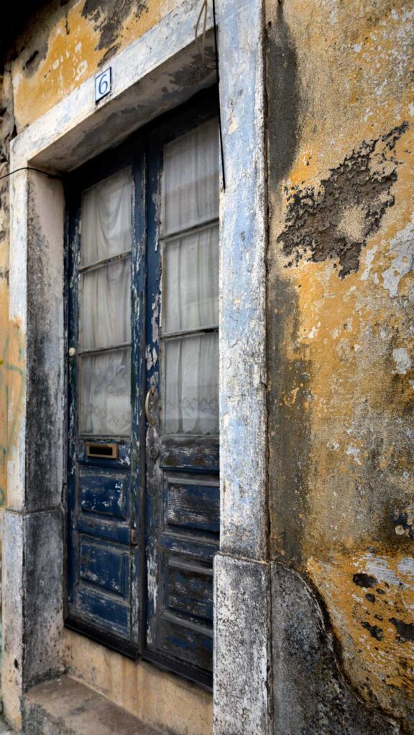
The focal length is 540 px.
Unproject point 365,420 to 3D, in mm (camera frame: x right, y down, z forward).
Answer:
(451, 150, 1534)

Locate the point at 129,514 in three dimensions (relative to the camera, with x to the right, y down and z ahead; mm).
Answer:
(-399, 753, 2764)

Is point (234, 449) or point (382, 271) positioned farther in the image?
point (234, 449)

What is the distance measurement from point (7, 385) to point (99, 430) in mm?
680

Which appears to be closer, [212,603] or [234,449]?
[234,449]

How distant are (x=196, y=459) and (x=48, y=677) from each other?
1.67m

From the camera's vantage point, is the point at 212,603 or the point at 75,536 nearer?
the point at 212,603

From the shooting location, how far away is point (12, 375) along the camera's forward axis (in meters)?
3.20

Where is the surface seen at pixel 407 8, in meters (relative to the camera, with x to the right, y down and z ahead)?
(0.56, -1.00, 1.50)

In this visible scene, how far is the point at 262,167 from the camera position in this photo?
1.83m

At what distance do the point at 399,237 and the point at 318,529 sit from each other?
880 millimetres

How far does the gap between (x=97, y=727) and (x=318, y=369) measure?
82.5 inches

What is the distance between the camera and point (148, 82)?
7.93ft

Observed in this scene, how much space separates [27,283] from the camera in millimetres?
3121

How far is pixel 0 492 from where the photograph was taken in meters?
3.28

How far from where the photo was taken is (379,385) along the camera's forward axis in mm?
1509

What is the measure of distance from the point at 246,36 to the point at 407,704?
2.15 meters

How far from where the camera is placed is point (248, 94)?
6.24 ft

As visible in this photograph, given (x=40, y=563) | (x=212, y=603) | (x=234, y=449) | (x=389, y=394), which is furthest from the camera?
(x=40, y=563)

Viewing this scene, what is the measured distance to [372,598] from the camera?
4.86 ft

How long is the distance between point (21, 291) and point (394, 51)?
232cm

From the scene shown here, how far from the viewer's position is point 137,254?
2.81 metres

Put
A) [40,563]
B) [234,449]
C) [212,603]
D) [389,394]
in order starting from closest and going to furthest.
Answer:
1. [389,394]
2. [234,449]
3. [212,603]
4. [40,563]
